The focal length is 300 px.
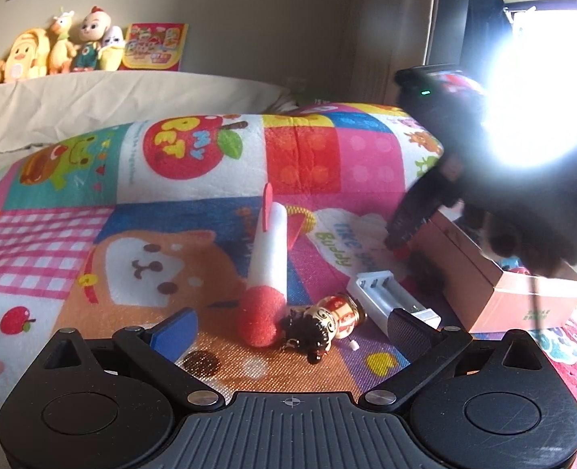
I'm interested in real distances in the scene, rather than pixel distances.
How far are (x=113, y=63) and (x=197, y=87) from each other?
1.445 ft

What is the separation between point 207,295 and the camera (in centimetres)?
22.7

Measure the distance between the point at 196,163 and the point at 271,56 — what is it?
0.914 m

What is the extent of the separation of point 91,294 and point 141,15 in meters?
1.237

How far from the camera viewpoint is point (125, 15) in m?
0.853

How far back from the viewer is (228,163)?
0.375 meters

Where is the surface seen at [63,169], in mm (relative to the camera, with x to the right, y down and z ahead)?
(-319, -93, 334)

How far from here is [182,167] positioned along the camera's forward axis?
0.365 metres

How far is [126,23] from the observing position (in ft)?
2.847

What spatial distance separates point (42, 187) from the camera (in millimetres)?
314

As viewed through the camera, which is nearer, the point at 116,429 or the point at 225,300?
the point at 116,429

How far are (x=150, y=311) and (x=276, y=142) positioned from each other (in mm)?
272

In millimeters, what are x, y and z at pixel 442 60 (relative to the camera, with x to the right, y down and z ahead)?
(559, -636, 864)

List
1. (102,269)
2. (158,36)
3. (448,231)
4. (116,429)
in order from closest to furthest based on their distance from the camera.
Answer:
(116,429) → (102,269) → (448,231) → (158,36)

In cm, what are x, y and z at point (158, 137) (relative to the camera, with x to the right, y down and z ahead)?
(-17.7, -13.3, 37.0)

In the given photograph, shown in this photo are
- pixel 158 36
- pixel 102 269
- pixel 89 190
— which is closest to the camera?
pixel 102 269

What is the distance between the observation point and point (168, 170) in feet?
1.187

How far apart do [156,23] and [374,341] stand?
1290mm

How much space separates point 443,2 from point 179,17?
1.023 m

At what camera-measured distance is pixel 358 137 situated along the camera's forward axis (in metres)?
0.405

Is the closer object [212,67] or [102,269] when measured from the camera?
[102,269]

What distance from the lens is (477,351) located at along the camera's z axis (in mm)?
79

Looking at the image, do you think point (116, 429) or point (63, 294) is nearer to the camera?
point (116, 429)
